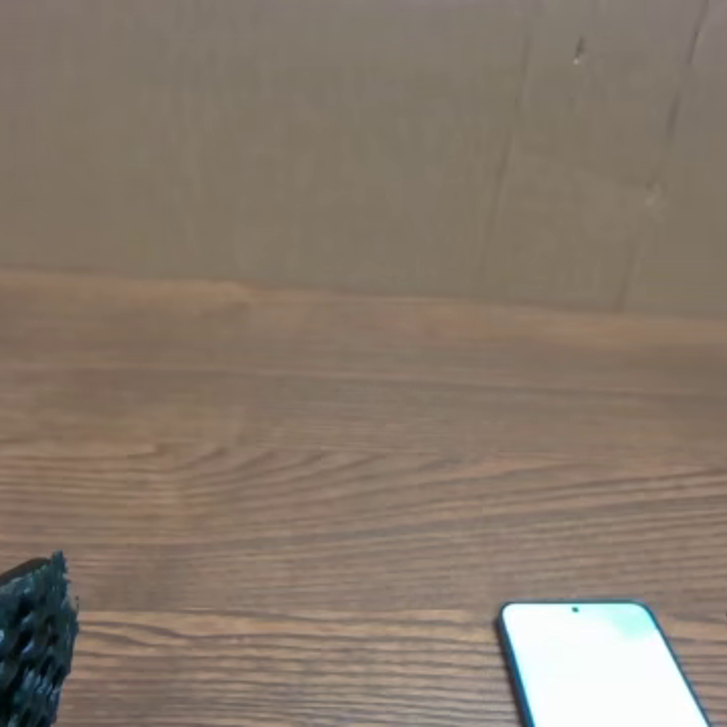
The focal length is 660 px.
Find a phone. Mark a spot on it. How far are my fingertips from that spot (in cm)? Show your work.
Where the fingertips would meet: at (381, 597), depth ≈ 9.5 cm
Phone: at (598, 675), depth ≈ 27.7 cm
Ahead = object depth - fingertip depth = 27.7 - 9.5 = 18.2 cm
Right of the fingertips ≈ 9.1 cm
Down from the fingertips ≈ 9.8 cm
Straight-line distance = sqrt(ahead^2 + right^2 + down^2) = sqrt(18.2^2 + 9.1^2 + 9.8^2) = 22.6 cm
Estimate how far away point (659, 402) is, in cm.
50.4
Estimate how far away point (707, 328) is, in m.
0.644
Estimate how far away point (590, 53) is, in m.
0.549
